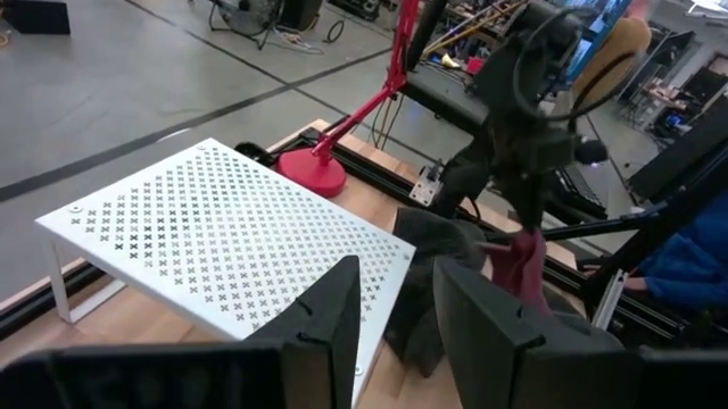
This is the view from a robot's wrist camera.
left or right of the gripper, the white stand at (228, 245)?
left
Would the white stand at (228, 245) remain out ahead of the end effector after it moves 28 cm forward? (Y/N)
N
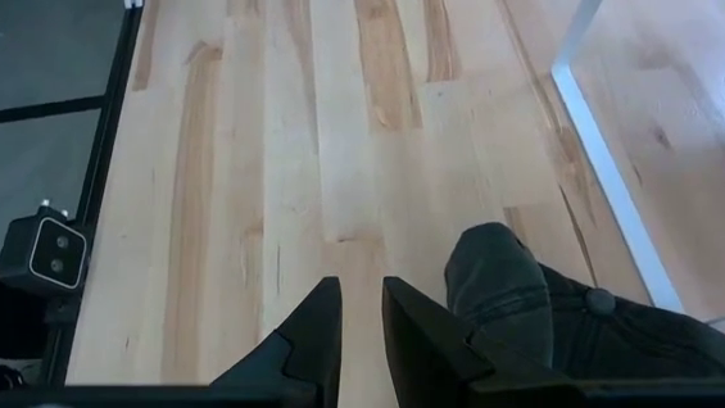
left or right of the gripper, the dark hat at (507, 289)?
right
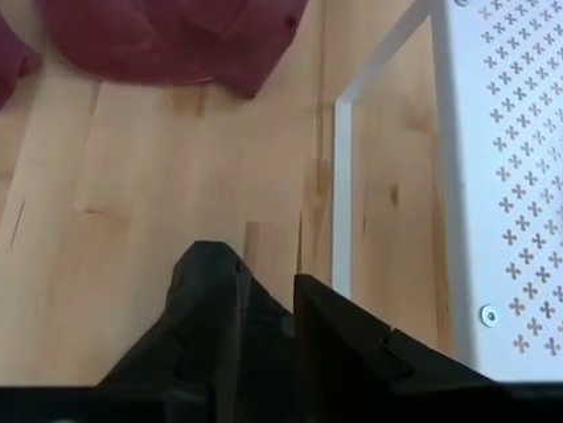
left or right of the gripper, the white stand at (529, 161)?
right
